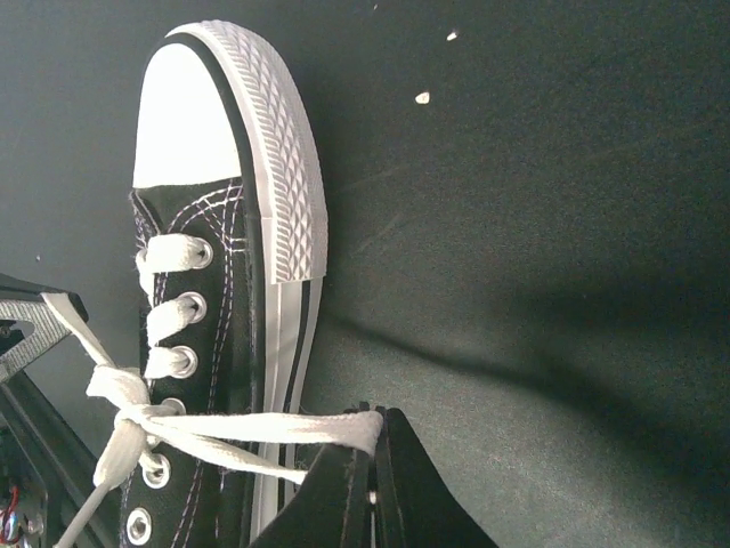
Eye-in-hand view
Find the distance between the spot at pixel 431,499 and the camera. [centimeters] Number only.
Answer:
5.6
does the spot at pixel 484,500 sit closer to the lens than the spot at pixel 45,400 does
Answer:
yes
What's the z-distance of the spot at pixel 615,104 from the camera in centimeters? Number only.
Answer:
9.9
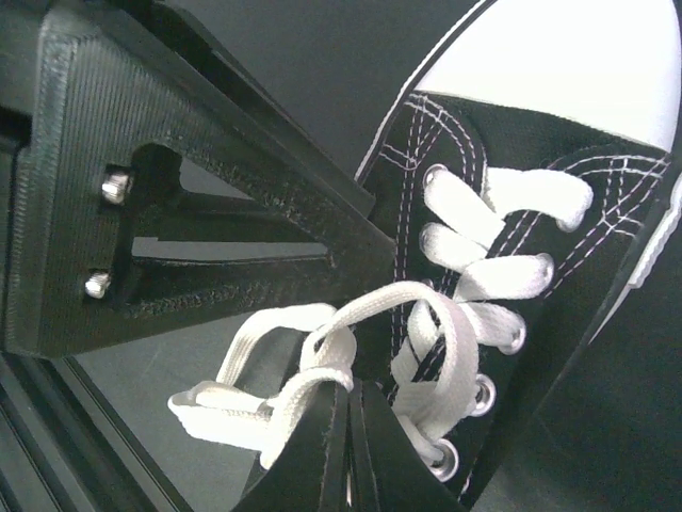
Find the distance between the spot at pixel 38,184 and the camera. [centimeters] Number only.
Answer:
6.5
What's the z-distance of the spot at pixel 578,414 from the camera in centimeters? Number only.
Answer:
12.7
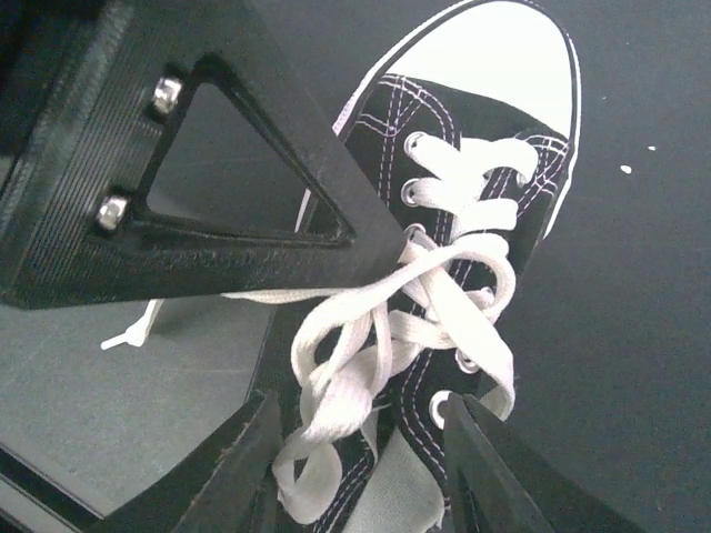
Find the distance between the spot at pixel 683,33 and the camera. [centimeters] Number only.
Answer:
21.1
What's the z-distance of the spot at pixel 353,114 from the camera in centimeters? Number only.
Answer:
16.4
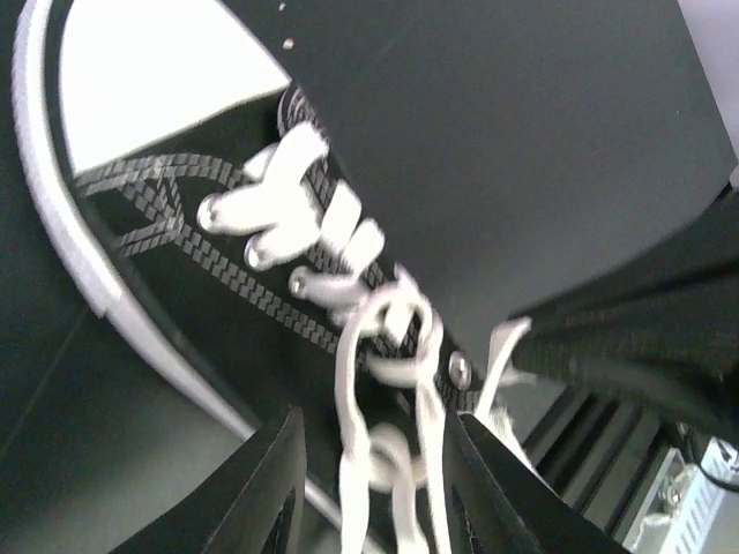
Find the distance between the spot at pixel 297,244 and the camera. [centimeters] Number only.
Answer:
13.3
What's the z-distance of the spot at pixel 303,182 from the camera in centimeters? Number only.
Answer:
13.2
